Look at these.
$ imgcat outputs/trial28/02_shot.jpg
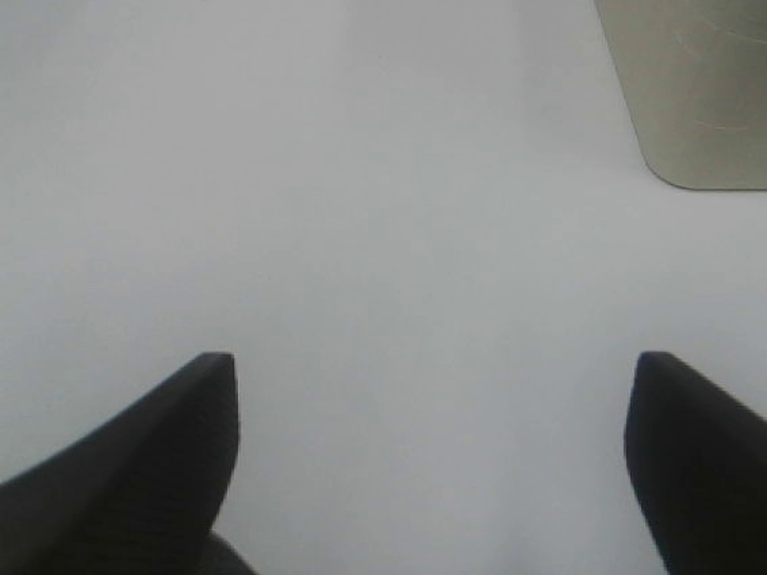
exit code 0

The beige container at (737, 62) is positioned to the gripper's right.
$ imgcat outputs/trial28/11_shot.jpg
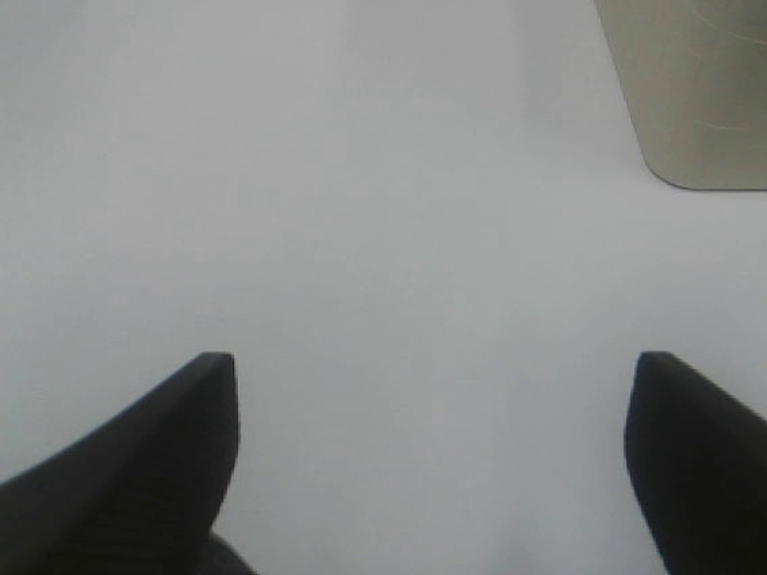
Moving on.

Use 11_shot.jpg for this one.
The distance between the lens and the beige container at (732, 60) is 0.376 m.
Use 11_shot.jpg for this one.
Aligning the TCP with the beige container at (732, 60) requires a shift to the right.
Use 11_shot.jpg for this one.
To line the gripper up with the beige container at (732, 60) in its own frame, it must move 0.024 m up.
